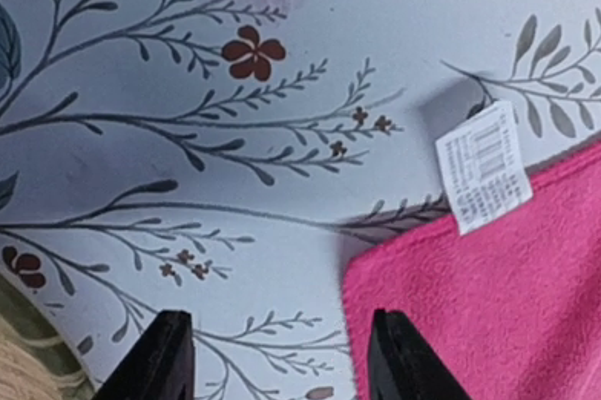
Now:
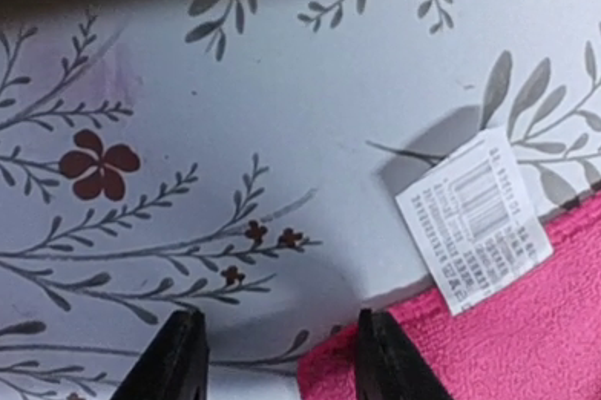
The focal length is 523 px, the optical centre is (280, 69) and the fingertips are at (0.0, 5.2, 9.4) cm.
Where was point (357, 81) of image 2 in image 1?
[439, 19]
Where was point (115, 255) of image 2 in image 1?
[253, 124]
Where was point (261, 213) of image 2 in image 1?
[365, 102]
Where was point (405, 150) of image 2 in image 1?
[465, 71]
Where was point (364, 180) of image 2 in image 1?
[437, 86]
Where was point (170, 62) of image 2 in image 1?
out of view
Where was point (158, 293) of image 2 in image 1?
[280, 158]
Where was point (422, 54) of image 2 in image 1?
[480, 8]
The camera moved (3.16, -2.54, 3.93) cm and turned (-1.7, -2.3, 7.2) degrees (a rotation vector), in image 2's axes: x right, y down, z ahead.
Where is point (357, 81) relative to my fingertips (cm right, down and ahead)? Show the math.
Match in image 1: (439, 19)
Lens distortion: small
Corrected for the turn = (439, 19) rotated by (1.7, 2.3, -7.2) degrees = (454, -19)
Parallax in y = -19 - 81 = -100 px
Pixels from centre = -19 - 69 = -88 px
Depth = (focal length · move down - pixels from centre · move ahead) / parallax = (523 · (-2.54) - (-88) · 3.93) / (-100) = (-1328.42 - (-345.84)) / (-100) = -982.58 / (-100) = 9.8 cm
Right of the camera = (x - centre x) · depth / focal length = (357 - 280) · 9.8 / 523 = 1.4 cm
Down from the camera = (y - centre y) · depth / focal length = (81 - 69) · 9.8 / 523 = 0.2 cm
Offset = (right, down, depth) - fingertips = (1.4, 0.2, 9.8) - (0.0, 5.2, 9.4) = (1.4, -5.0, 0.4) cm
If I closed now, would that point be between the fingertips? no
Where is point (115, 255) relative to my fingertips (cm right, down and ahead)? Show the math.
Match in image 1: (253, 124)
Lens distortion: large, but it mostly cancels out here
Corrected for the turn = (253, 124) rotated by (1.7, 2.3, -7.2) degrees = (280, 110)
Parallax in x = 280 - 115 = 165 px
Pixels from centre = 280 - 280 = 0 px
Depth = (focal length · move right - pixels from centre · move ahead) / parallax = (523 · 3.16 - 0 · 3.93) / 165 = (1652.68 - 0) / 165 = 1652.68 / 165 = 10.0 cm
Right of the camera ≈ -3.4 cm
Down from the camera ≈ 3.8 cm
Offset = (right, down, depth) - fingertips = (-3.4, 3.8, 10.0) - (0.0, 5.2, 9.4) = (-3.4, -1.4, 0.6) cm
If I closed now, would that point be between the fingertips? maybe
